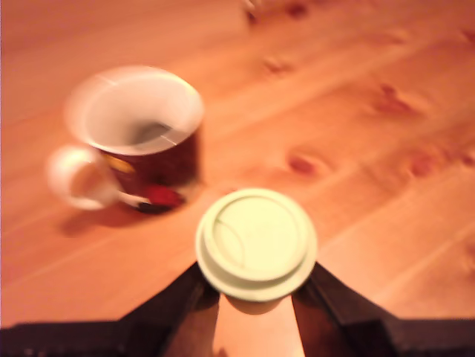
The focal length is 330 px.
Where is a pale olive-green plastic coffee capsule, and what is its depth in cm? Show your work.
Location: (257, 242)
Edge pixels: (195, 245), (316, 245)
Size in the image = 316 - 195 = 121 px
True size ≈ 3.5 cm
Distance from the camera = focal length · true size / size in the image = 330 · 3.5 / 121 = 9.5 cm
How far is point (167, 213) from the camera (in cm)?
26.8
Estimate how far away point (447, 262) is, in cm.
24.3
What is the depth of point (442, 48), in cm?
41.8
